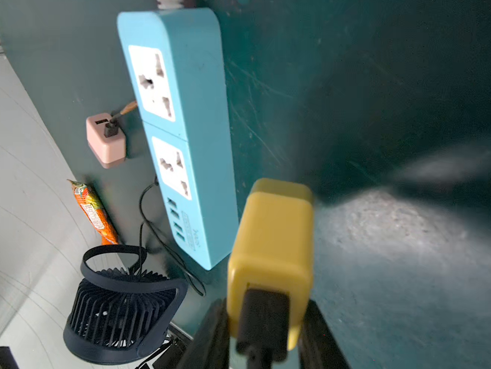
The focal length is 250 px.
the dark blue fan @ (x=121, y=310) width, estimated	128 mm
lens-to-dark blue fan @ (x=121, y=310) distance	328 mm
